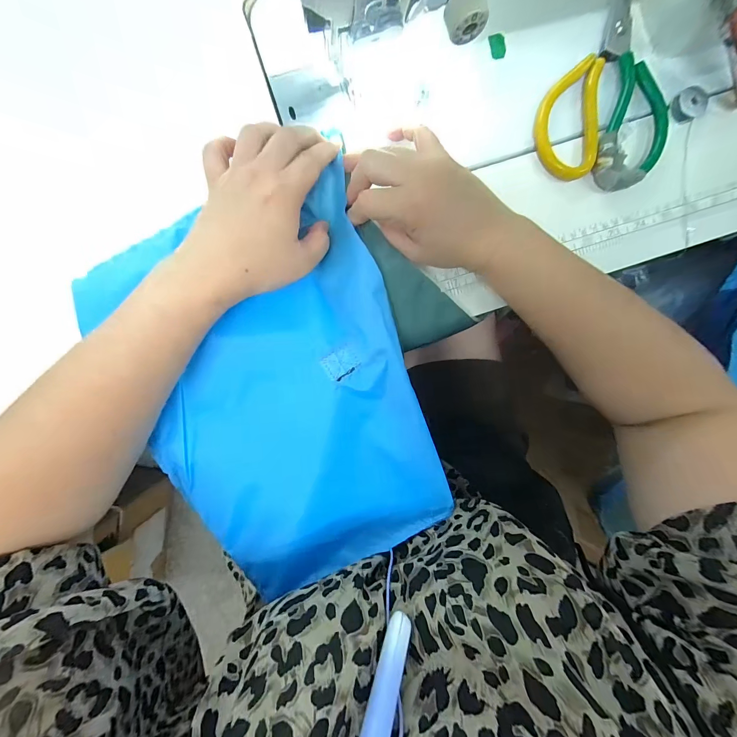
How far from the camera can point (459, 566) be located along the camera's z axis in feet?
0.692

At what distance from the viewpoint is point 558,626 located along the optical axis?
7.03 inches

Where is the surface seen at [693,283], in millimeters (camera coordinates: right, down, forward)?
(360, -94, 362)

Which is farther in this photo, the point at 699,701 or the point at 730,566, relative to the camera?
the point at 730,566

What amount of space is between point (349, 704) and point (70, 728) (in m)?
0.129

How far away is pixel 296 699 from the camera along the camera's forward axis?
6.34 inches

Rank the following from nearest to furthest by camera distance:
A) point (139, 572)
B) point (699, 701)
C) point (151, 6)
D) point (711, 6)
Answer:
point (699, 701)
point (711, 6)
point (151, 6)
point (139, 572)

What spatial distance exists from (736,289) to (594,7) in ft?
1.021

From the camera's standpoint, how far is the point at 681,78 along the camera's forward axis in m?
0.299

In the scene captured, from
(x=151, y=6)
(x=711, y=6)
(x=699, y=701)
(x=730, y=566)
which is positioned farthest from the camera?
(x=151, y=6)

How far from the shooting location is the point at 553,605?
7.34 inches

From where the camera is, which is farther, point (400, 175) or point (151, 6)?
point (151, 6)

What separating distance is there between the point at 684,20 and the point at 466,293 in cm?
27.7

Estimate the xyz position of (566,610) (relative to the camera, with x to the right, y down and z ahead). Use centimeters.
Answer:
(11.1, 13.6, 18.3)

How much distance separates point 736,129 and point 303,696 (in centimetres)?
55.7

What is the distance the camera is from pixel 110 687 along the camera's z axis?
17.8 centimetres

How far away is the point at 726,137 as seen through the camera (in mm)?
303

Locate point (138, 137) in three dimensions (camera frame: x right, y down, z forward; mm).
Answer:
(-373, -373, 529)

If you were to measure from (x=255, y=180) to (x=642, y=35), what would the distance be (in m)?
0.372

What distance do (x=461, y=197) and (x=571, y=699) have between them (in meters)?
0.283

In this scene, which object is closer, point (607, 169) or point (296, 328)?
point (296, 328)

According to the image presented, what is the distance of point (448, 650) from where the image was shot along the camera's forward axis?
0.622 ft

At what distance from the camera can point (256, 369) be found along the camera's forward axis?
259mm
